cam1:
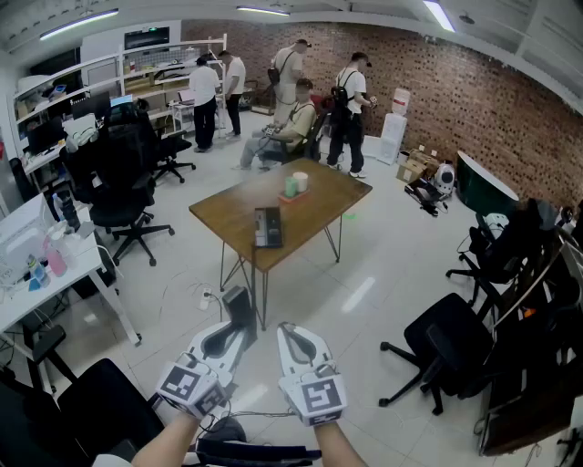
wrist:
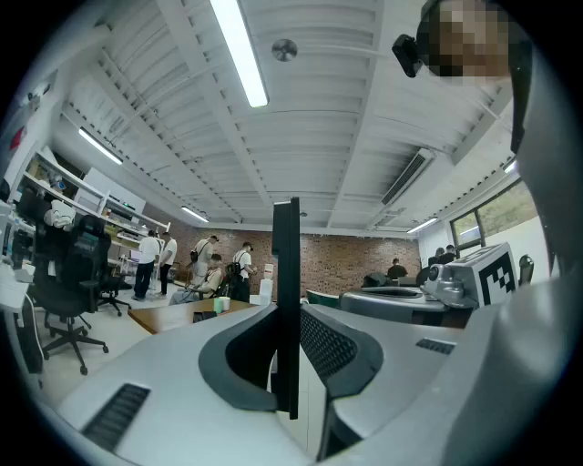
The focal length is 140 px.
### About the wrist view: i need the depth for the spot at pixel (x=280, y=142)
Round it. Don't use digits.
One hundred eighty-three centimetres

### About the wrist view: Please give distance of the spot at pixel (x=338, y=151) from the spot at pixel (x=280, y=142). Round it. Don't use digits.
Ninety-three centimetres

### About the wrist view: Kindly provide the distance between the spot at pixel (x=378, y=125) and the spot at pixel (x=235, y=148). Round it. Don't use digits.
One hundred ninety-nine centimetres

